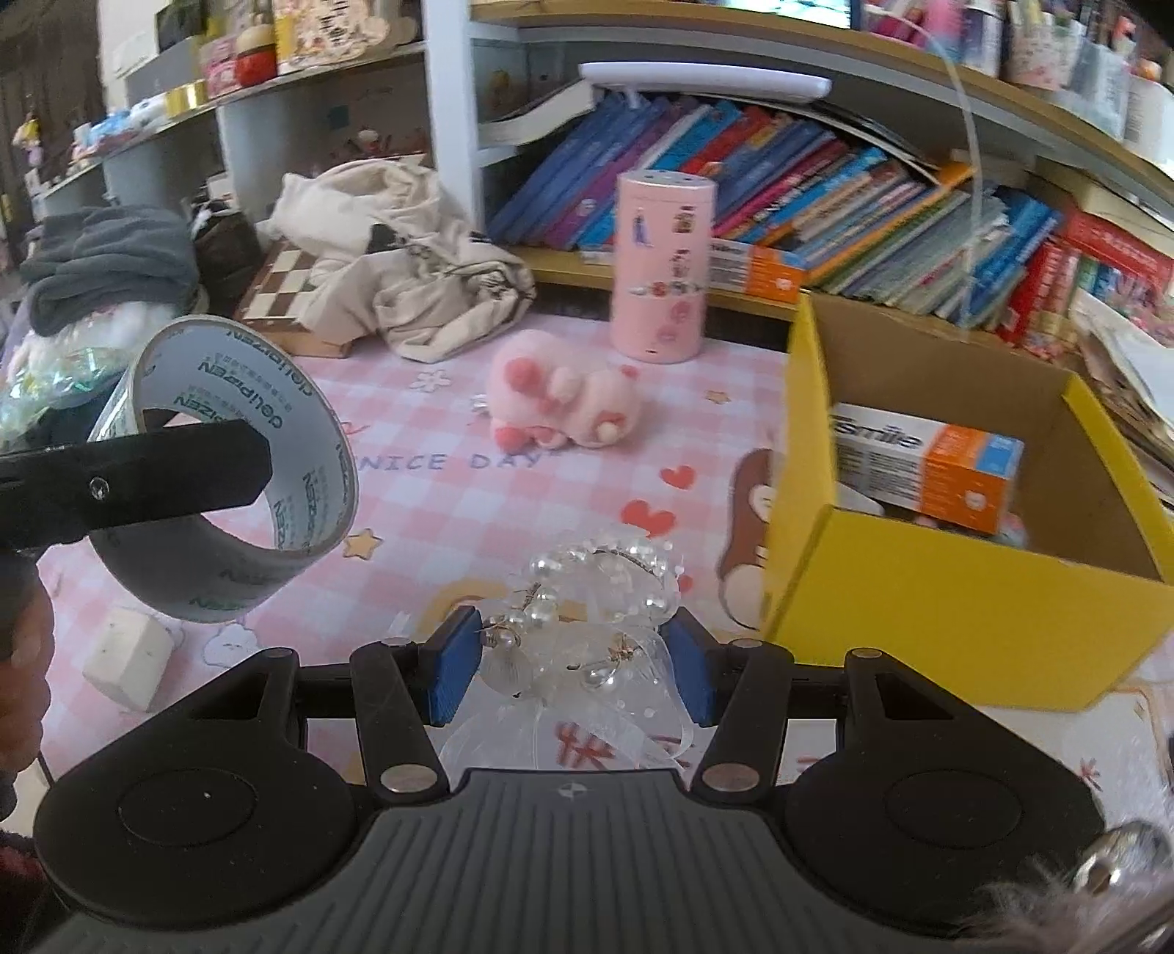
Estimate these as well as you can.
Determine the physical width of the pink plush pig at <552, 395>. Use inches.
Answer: The breadth of the pink plush pig at <552, 395> is about 2.8 inches.
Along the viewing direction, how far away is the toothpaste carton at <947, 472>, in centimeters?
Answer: The estimated depth of the toothpaste carton at <947, 472> from the camera is 26.5 centimeters.
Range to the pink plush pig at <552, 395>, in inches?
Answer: The range from the camera to the pink plush pig at <552, 395> is 13.7 inches.
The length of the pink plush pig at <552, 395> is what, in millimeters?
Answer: Tip to tip, the pink plush pig at <552, 395> measures about 100 millimeters.
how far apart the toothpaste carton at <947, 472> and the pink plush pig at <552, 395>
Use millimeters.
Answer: distance from the toothpaste carton at <947, 472> to the pink plush pig at <552, 395> is roughly 251 millimeters
